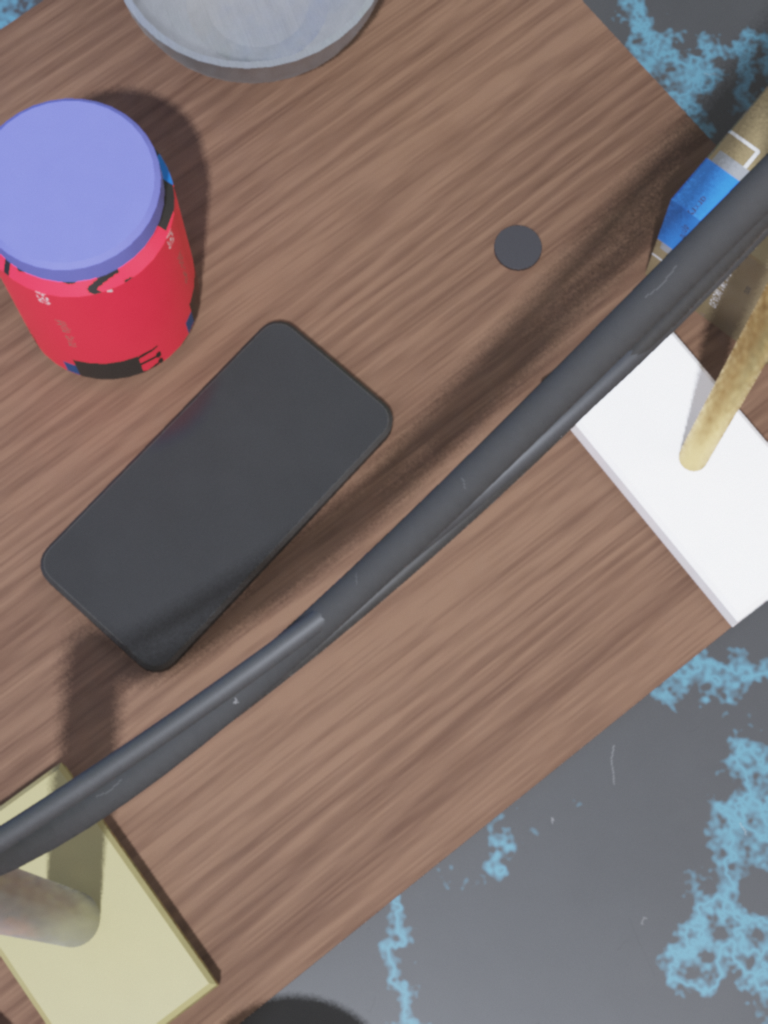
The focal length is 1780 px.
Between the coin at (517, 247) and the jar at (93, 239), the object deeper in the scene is the coin.
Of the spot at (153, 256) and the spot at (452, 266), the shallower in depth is the spot at (153, 256).
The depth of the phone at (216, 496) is 0.721 meters.
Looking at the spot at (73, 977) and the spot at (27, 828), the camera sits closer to the spot at (27, 828).
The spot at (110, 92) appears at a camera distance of 0.779 meters.
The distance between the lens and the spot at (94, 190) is 0.641 meters.
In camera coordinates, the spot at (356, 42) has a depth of 0.785 meters.
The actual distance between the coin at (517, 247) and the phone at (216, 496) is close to 0.167 meters.
